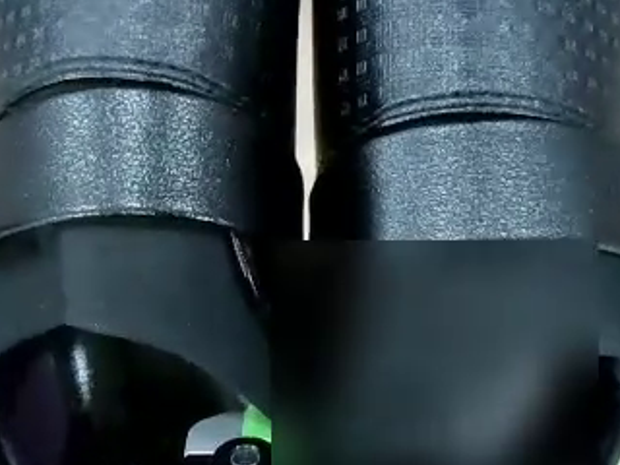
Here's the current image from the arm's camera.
Looking at this photo, what's the depth of the point at (146,80)?
Options: 0.10 m | 0.05 m
-> 0.10 m
Give me the range from the camera to the point at (74,374).
Options: 0.18 m | 0.11 m
-> 0.11 m
I'd like the distance from the camera to the point at (481,336).
Options: 0.46 m | 0.21 m | 0.04 m | 0.10 m
-> 0.10 m
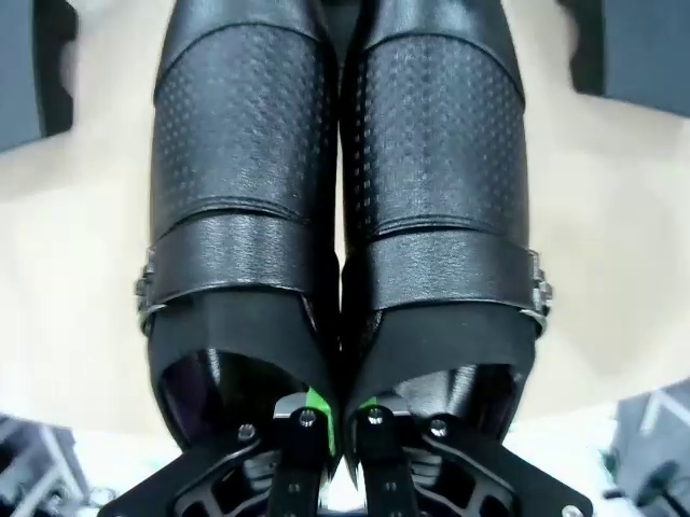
Looking at this photo, what's the depth of the shoes at (248,182)?
Options: 0.17 m | 0.11 m | 0.04 m | 0.07 m
-> 0.11 m
Give me the range from the camera to the point at (170,181).
Options: 0.11 m | 0.03 m | 0.05 m
-> 0.11 m
I'd like the distance from the camera to the point at (307,423).
Options: 0.10 m | 0.19 m | 0.34 m
-> 0.10 m
